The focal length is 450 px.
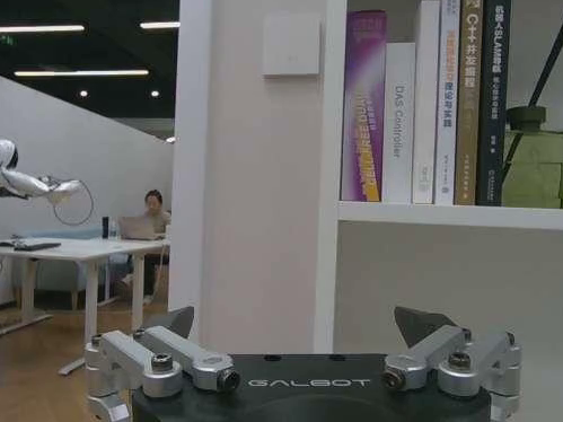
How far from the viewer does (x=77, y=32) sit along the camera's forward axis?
6.467 m

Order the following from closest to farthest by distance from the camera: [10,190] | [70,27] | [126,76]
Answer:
[10,190]
[70,27]
[126,76]

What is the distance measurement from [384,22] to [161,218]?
4.232 metres

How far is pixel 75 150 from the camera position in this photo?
4.878 meters

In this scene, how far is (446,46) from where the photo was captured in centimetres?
45.3

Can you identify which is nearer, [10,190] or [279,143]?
[279,143]

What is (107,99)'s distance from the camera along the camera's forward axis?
6718 millimetres

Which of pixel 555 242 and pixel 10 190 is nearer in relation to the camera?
pixel 555 242

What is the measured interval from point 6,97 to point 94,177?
1.430m

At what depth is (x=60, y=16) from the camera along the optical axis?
5787mm

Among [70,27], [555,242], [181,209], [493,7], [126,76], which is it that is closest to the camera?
[493,7]

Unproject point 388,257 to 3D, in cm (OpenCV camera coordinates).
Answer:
(15.4, 6.8, 64.3)

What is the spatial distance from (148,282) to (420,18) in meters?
4.537

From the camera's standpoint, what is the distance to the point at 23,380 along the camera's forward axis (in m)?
2.518

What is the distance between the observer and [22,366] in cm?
271.8

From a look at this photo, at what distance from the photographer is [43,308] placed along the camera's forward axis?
13.419ft

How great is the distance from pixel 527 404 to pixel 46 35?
7722 millimetres

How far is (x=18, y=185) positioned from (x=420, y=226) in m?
2.549

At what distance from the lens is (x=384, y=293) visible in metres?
0.645

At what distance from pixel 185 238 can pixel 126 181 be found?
5.561 meters

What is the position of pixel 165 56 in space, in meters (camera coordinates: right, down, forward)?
(-1.710, -2.261, 6.438)

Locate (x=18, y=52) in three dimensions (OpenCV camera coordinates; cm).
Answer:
(-406.7, -245.3, 669.5)

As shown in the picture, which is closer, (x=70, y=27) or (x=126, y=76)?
(x=70, y=27)
